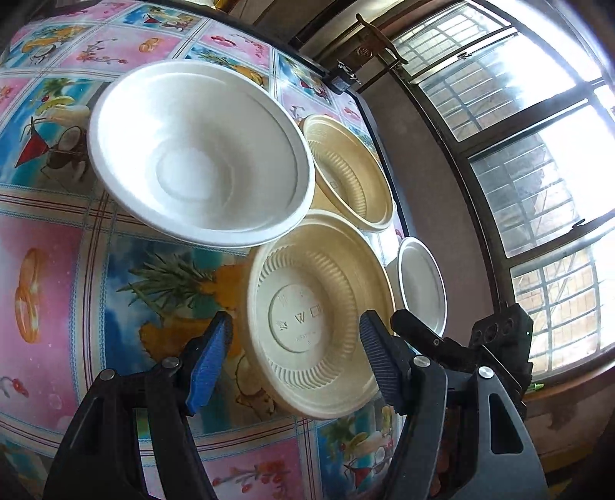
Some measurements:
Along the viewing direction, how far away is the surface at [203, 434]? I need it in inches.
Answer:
It's 4.2 inches away.
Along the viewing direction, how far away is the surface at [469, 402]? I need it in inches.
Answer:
It's 2.1 inches away.
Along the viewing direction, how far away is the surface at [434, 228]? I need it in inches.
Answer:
It's 39.1 inches away.
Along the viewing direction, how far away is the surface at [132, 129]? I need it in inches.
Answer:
It's 4.1 inches away.
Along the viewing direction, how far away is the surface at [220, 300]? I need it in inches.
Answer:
It's 5.8 inches away.
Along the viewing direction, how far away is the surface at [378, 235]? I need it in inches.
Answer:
It's 11.9 inches away.
